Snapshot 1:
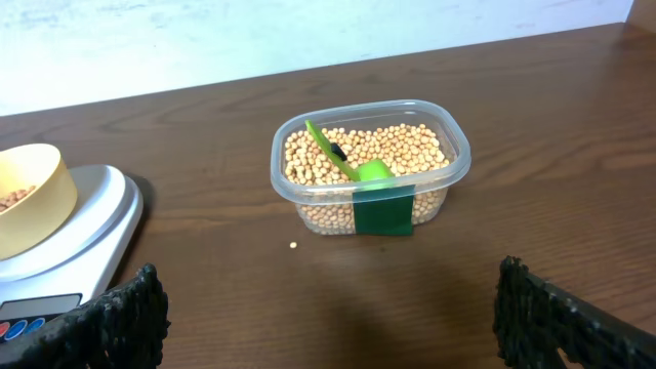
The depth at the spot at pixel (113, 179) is 34.3 centimeters.
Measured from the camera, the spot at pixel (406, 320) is 23.2 centimeters away.
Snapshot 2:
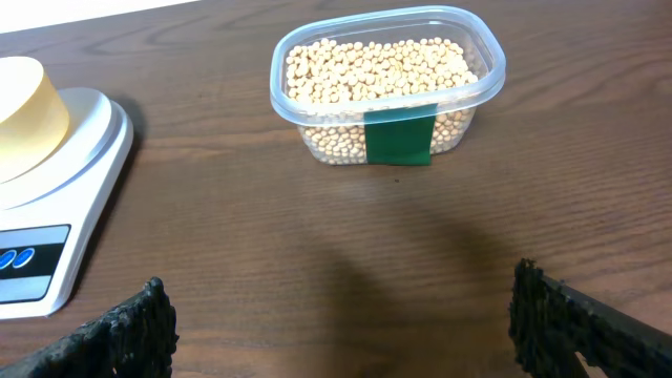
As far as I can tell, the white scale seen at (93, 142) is 28.1 centimeters from the camera.
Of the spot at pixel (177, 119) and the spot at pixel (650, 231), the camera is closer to the spot at pixel (650, 231).
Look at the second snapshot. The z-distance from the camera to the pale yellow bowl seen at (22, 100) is 24.3 centimeters.
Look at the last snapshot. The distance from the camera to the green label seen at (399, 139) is 23.7 centimeters.
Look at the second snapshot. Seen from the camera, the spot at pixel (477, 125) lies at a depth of 28.2 centimeters.
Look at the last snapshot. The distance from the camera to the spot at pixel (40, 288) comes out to 22.4 centimeters.
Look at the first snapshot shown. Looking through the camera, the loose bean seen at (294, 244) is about 29.6 centimeters away.
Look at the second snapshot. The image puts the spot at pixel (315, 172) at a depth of 27.4 centimeters.
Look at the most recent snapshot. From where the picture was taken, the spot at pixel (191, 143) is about 31.7 centimeters away.
